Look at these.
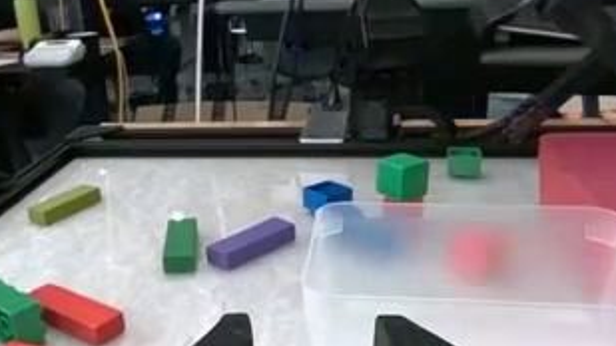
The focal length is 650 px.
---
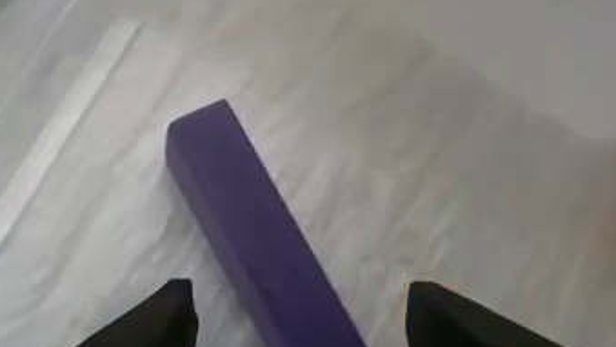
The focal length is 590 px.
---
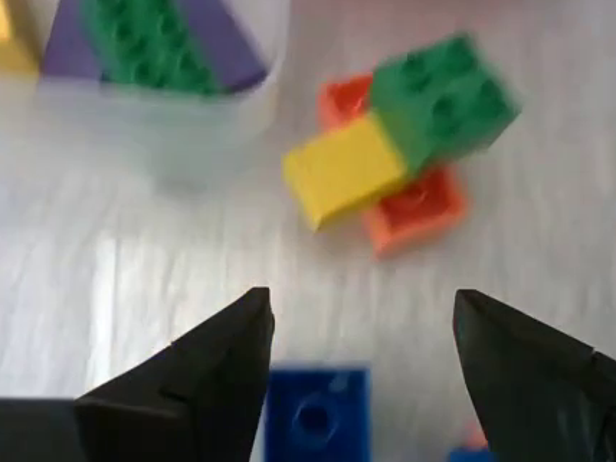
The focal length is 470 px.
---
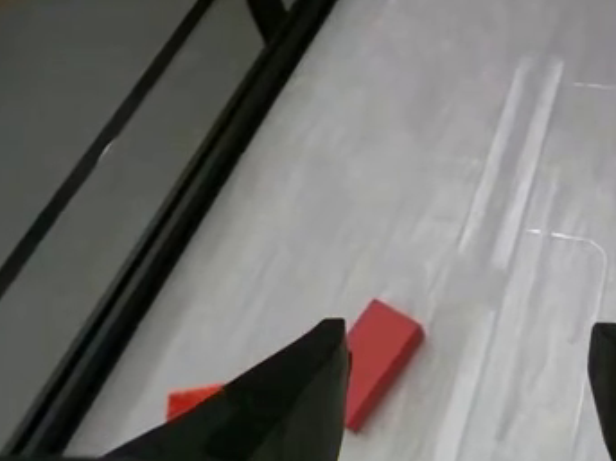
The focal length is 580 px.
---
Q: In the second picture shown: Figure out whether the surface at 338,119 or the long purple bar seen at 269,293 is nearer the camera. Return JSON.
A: {"estimate": "long purple bar seen at 269,293"}
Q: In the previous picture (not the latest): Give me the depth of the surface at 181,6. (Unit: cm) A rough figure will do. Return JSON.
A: {"estimate_cm": 19}
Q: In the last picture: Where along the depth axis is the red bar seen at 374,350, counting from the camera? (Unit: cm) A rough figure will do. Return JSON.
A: {"estimate_cm": 28}
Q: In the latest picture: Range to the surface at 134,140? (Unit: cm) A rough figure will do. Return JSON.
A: {"estimate_cm": 206}
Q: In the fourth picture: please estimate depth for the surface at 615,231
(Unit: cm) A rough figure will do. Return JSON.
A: {"estimate_cm": 29}
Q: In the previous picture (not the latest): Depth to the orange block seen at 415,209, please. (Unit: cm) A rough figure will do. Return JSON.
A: {"estimate_cm": 17}
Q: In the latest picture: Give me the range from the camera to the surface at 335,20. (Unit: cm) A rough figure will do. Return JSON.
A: {"estimate_cm": 46}
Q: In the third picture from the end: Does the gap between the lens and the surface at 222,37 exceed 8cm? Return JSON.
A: {"estimate": true}
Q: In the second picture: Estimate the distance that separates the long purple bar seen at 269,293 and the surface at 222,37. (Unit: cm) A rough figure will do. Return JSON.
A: {"estimate_cm": 7}
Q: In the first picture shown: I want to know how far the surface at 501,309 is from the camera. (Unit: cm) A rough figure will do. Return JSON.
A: {"estimate_cm": 31}
